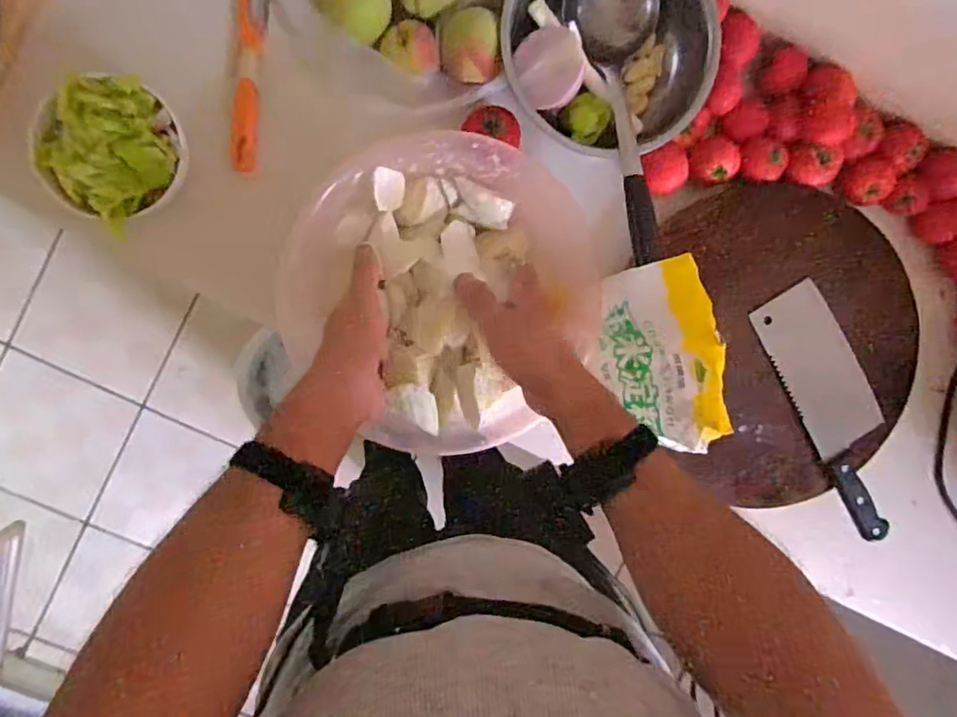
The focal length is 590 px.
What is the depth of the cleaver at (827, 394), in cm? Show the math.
Opposite edges: (766, 301), (885, 537)
True size ≈ 28.5 cm
Size in pixels = √((885 − 766)² + (537 − 301)²) = 264 px
Distance = focal length × true size ÷ size in pixels = 590 × 28.5 ÷ 264 = 63.7 cm
